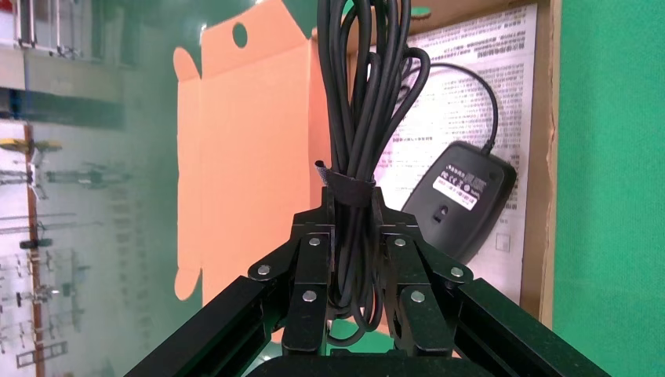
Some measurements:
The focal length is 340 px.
1. does the camera sit more than 0.2 meters from point <474, 341>
(A) No (B) Yes
A
2. In the actual world, point <561, 106> is how far from point <326, 213>?
(A) 0.166 meters (B) 0.113 meters
A
3. Work out how far point <326, 213> is from the camera's viewpoint.
(A) 0.144 meters (B) 0.207 meters (C) 0.297 meters
A
4. Point <642, 337> — depth?
(A) 0.318 meters (B) 0.191 meters (C) 0.069 meters (D) 0.114 meters
B
5. distance camera point <631, 221>
(A) 0.086 meters (B) 0.411 meters (C) 0.188 meters (D) 0.039 meters
C
